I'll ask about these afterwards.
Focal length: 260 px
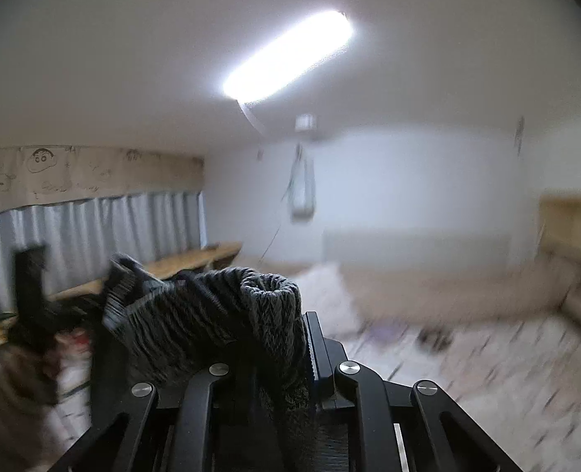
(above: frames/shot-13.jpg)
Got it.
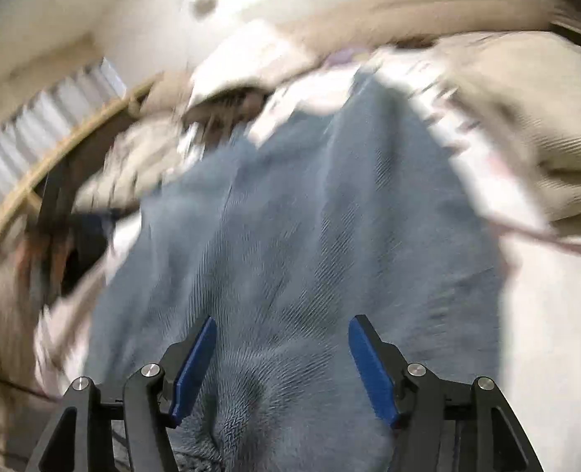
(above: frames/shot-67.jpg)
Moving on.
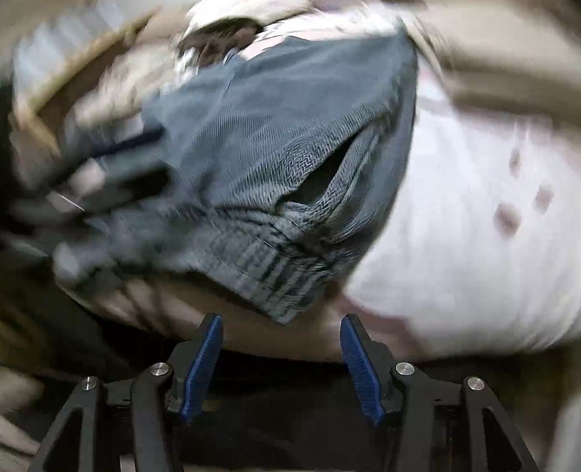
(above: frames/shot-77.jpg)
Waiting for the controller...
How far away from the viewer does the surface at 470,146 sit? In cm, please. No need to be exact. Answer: 15 centimeters
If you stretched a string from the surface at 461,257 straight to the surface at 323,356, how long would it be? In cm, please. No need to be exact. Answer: 11 centimeters
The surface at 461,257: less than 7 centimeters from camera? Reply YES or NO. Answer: NO
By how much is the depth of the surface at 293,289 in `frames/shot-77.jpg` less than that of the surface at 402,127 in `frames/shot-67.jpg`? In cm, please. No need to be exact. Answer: 9 centimeters
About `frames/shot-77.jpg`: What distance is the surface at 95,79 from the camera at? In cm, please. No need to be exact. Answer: 71 centimeters
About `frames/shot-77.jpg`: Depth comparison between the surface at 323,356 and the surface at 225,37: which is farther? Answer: the surface at 225,37
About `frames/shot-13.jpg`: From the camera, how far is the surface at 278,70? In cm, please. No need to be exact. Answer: 68 centimeters
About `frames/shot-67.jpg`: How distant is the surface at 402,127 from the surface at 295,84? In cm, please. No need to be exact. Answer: 54 centimeters
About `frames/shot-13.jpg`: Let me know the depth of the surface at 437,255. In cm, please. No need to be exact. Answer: 127 centimeters
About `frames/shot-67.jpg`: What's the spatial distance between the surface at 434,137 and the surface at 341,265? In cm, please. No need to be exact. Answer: 17 centimeters
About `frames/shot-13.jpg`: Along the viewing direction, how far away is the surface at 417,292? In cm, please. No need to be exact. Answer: 111 centimeters
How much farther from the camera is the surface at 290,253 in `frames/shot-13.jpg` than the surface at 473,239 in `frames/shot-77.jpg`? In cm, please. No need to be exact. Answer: 146 centimeters
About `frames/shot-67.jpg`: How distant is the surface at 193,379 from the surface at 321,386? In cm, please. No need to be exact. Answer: 7 centimeters
